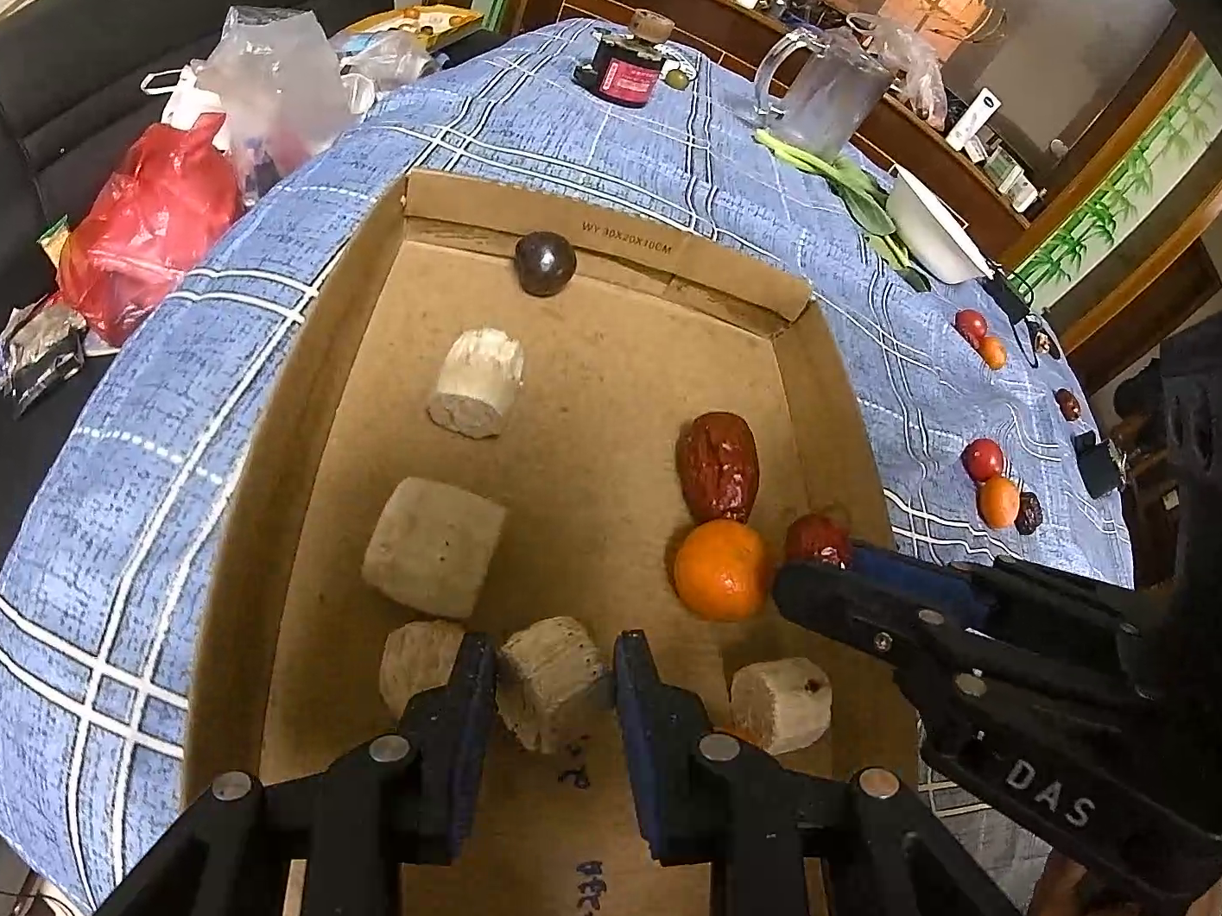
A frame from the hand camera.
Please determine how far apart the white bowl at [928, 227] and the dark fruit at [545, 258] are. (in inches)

16.1 in

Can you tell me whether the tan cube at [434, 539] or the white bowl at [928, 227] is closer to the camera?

the tan cube

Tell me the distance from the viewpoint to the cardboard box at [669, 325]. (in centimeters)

23.3 cm

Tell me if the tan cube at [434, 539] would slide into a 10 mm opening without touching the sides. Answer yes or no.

no

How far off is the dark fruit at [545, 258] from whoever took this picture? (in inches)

8.0 in

